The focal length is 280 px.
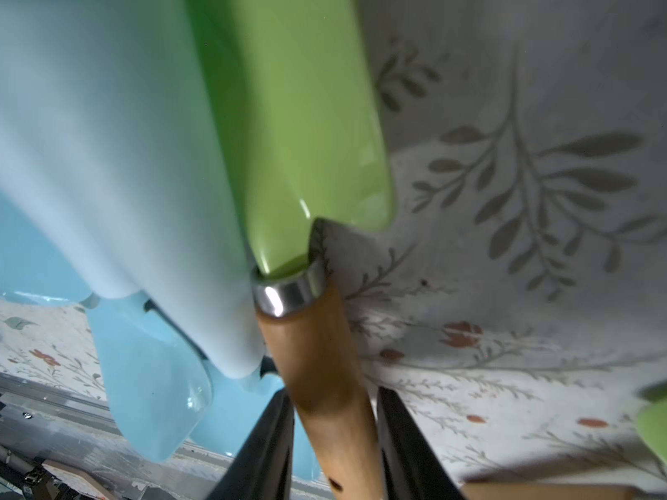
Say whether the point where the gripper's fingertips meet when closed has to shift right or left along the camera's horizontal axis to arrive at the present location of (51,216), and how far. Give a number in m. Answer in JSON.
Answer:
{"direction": "left", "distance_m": 0.058}

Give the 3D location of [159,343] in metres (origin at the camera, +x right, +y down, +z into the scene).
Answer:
(-0.069, 0.034, 0.114)

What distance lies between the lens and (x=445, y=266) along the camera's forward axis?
7.2 centimetres

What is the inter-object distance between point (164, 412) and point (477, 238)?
139 mm

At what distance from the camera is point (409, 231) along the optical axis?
68 mm

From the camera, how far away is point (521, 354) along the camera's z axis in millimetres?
84

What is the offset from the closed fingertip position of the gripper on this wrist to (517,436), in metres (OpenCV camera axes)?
(0.072, 0.021, 0.016)

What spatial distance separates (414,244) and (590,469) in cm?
12.8

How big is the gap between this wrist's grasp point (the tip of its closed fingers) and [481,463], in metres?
0.090

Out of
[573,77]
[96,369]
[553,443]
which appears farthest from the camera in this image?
[96,369]

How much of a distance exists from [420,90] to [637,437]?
0.132 metres

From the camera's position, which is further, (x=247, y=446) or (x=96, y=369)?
(x=96, y=369)

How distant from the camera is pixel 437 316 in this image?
83 millimetres

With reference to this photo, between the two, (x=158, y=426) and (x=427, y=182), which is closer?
(x=427, y=182)

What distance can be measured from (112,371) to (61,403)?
190mm

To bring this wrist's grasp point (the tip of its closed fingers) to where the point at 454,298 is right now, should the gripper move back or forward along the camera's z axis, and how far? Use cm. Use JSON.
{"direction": "back", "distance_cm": 1.9}

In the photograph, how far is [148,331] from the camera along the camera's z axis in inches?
4.31

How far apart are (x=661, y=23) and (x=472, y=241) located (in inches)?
1.64

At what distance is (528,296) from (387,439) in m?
0.054

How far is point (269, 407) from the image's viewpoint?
0.278 ft

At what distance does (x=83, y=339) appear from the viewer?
152 mm

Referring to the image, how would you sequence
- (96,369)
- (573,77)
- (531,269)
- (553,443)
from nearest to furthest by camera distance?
1. (573,77)
2. (531,269)
3. (553,443)
4. (96,369)

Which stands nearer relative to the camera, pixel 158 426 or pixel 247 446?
pixel 247 446

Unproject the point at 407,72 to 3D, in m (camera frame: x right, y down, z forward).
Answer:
(0.013, -0.030, 0.049)

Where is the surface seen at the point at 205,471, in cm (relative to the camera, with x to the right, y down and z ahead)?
(-11.9, 19.4, 26.9)

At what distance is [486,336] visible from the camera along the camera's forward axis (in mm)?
83

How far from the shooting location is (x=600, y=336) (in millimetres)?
73
